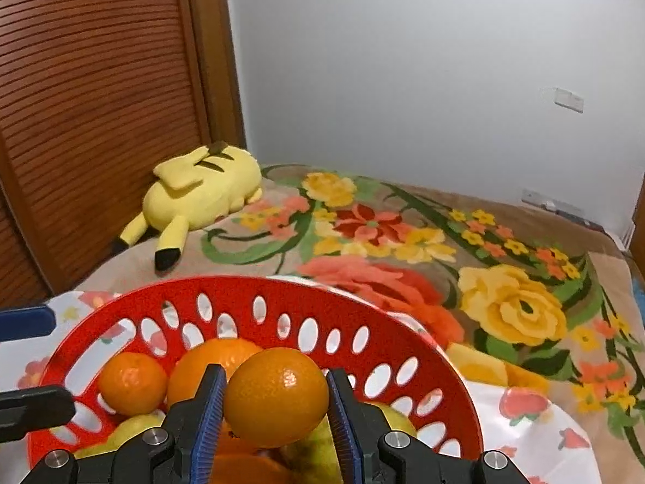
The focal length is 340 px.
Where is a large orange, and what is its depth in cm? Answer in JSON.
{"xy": [276, 399], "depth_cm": 10.1}
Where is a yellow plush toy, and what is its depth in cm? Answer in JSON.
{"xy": [206, 185], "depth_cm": 88.9}
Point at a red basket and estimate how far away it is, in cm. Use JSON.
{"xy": [403, 369], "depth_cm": 19.3}
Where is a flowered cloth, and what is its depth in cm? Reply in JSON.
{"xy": [524, 296], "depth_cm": 66.2}
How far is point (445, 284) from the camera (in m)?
0.732
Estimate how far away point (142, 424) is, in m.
0.174
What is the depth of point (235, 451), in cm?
17.7
